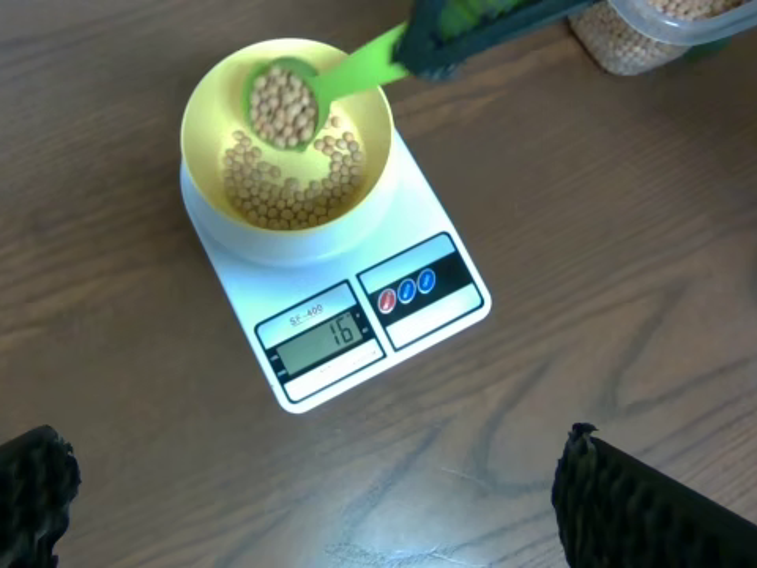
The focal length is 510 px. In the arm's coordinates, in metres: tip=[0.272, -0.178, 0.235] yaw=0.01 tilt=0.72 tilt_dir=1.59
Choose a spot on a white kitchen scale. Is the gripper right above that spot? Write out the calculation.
White kitchen scale: at (344, 314)
Spot straight below the gripper: (318, 434)
Error right in the picture ≈ 0.016 m
Error up in the picture ≈ 0.074 m
Picture right, in the arm's axes = (cos(yaw), sin(yaw)) = (cos(0.01), sin(0.01)) = (1.000, 0.010)
Picture up, in the arm's axes = (-sin(yaw), cos(yaw)) = (-0.010, 1.000)
Move = error right * picture right + error up * picture up = 0.016 * (1.000, 0.010) + 0.074 * (-0.010, 1.000) = (0.015, 0.074) m
Target = tip + move = (0.272, -0.178) + (0.015, 0.074) = (0.287, -0.104) m
Length of the move = sqrt(0.015^2 + 0.074^2) = 0.076 m
Lined up (within 0.02 m)? 0.076 >= 0.02, so no
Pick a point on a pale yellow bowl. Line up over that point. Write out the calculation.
Pale yellow bowl: at (212, 119)
Spot straight below the gripper: (318, 434)
Error right in the picture ≈ -0.066 m
Error up in the picture ≈ 0.184 m
Picture right, in the arm's axes = (cos(yaw), sin(yaw)) = (cos(0.01), sin(0.01)) = (1.000, 0.010)
Picture up, in the arm's axes = (-sin(yaw), cos(yaw)) = (-0.010, 1.000)
Move = error right * picture right + error up * picture up = -0.066 * (1.000, 0.010) + 0.184 * (-0.010, 1.000) = (-0.068, 0.183) m
Target = tip + move = (0.272, -0.178) + (-0.068, 0.183) = (0.204, 0.005) m
Length of the move = sqrt((-0.068)^2 + 0.183^2) = 0.195 m
Lined up before moving (within 0.02 m)? 0.195 >= 0.02, so no
